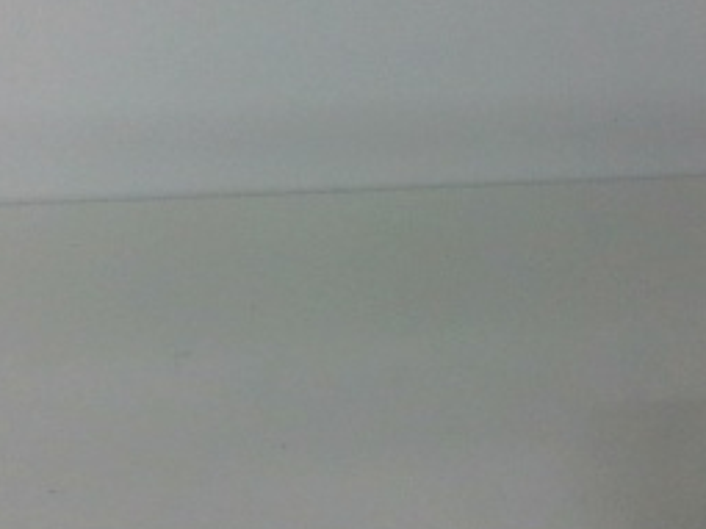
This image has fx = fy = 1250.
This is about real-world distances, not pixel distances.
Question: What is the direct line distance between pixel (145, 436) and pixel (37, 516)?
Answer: 6.6 centimetres

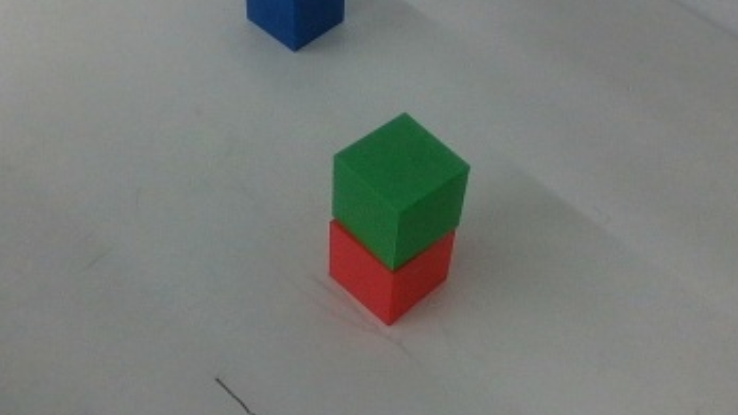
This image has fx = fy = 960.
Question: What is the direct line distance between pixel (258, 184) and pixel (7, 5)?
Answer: 24.8 centimetres

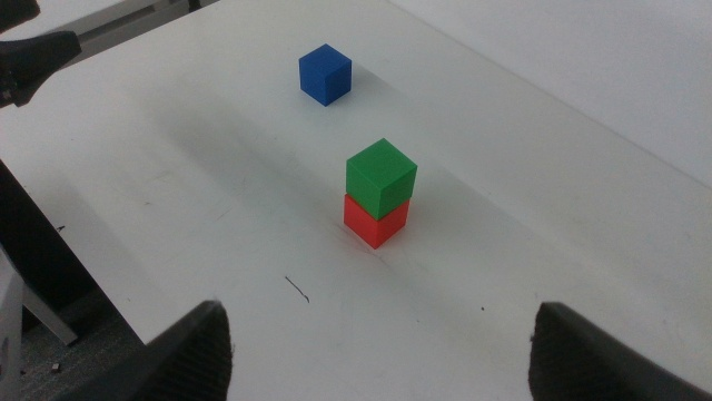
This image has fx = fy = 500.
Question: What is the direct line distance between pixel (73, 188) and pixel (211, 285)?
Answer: 21.5 centimetres

